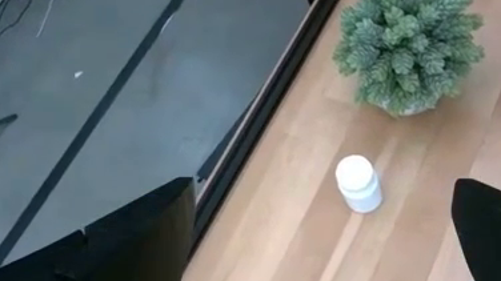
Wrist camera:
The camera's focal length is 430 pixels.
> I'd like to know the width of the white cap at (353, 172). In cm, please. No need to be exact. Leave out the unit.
4
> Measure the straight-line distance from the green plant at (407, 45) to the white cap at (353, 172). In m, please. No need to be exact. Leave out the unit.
0.13
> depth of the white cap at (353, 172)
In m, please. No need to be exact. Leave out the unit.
0.42
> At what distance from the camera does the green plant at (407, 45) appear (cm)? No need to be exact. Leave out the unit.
41
